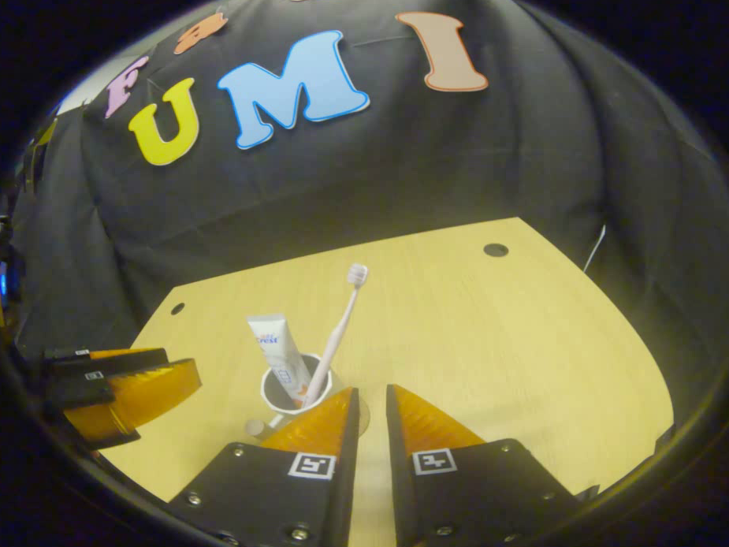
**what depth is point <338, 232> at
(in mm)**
About 649 mm

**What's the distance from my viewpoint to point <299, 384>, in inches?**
About 7.5 in

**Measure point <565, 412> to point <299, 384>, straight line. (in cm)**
About 27.9 cm

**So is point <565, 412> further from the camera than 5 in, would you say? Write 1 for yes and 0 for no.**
1

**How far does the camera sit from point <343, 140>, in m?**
About 0.495 m

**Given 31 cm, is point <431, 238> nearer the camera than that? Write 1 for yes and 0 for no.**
0

